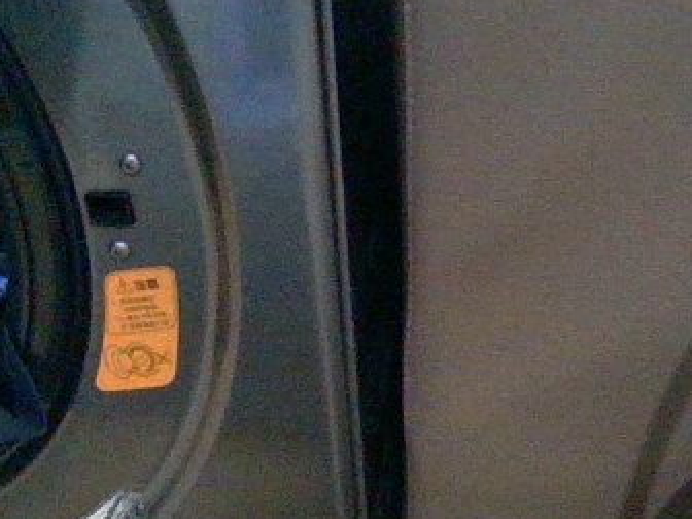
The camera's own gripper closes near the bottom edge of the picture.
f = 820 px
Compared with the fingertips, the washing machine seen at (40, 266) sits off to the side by sixteen centimetres to the left.
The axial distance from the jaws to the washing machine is twenty-three centimetres.
